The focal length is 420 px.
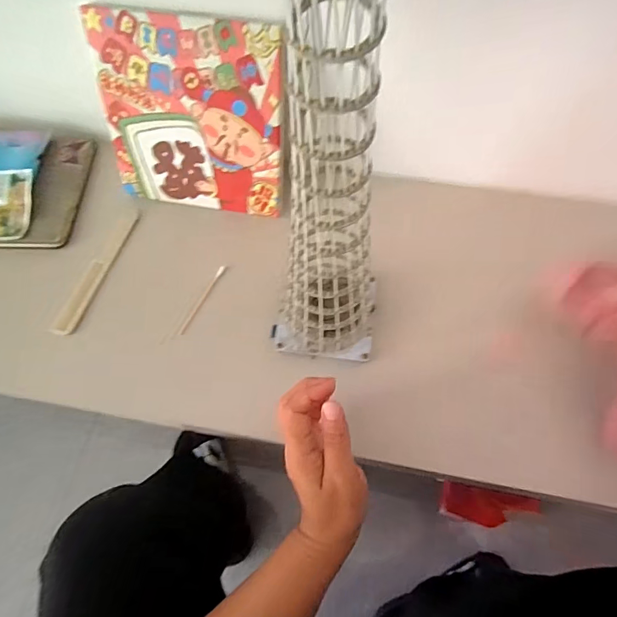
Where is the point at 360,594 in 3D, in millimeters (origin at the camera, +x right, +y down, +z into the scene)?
(87, 476, 706)

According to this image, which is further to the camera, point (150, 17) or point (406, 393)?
point (406, 393)

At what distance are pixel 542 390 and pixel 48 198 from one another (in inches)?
24.97

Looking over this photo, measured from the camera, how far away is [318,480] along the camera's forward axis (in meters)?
0.315

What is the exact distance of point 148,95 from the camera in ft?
1.431

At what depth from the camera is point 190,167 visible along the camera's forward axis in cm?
48.3

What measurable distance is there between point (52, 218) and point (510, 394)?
0.587 meters

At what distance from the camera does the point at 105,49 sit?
41.4cm

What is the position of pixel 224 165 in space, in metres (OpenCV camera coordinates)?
(-0.094, -0.159, 0.473)

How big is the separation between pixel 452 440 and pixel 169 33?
1.758 ft

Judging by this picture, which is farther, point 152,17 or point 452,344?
point 452,344

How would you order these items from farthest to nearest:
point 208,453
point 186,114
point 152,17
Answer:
1. point 208,453
2. point 186,114
3. point 152,17

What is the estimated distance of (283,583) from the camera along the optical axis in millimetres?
314

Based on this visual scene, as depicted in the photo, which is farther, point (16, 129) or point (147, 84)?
point (16, 129)

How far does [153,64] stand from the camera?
0.417 metres

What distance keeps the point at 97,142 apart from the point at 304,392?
45.6 cm

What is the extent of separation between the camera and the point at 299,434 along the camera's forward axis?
32.7cm

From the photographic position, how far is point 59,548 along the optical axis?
0.357m

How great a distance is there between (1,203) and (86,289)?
15.5cm

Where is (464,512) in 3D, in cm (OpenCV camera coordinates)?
(24.2, 31.5, 65.5)

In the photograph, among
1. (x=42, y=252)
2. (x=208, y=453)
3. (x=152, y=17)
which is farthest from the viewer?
(x=208, y=453)

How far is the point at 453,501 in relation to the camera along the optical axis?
2.130 feet

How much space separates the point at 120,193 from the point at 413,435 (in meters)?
0.467
